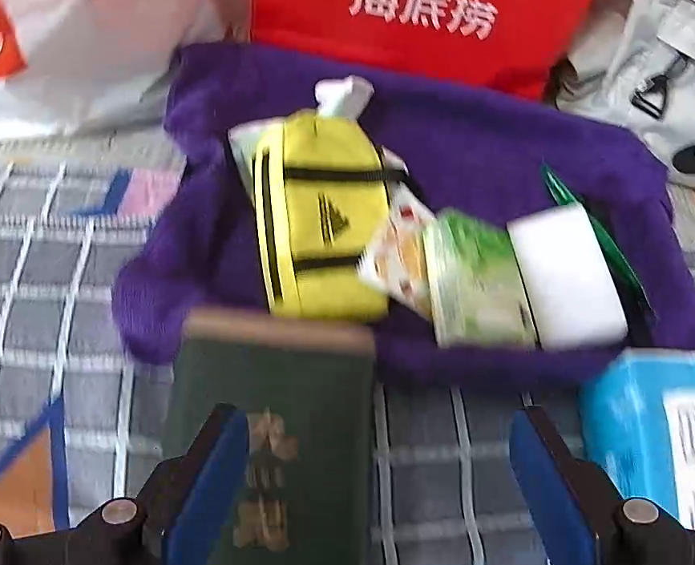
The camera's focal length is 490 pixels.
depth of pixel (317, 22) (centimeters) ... 30
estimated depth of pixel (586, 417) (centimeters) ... 25
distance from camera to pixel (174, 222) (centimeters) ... 24
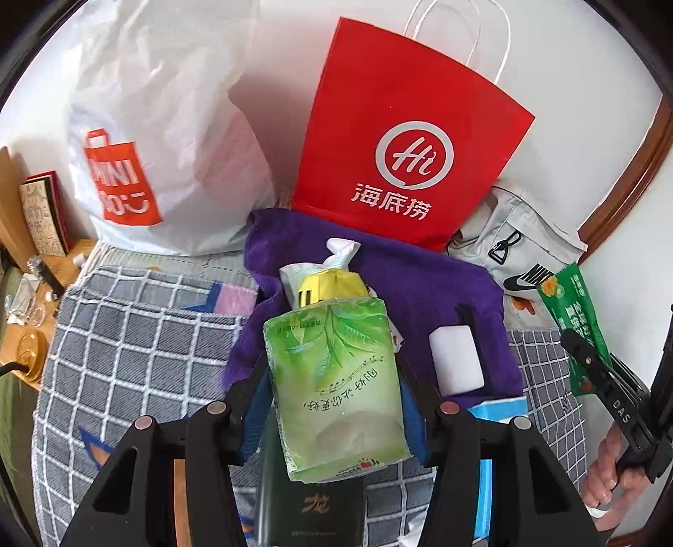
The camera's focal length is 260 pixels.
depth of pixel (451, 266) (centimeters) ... 36
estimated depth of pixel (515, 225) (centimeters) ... 31
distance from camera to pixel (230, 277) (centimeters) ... 28
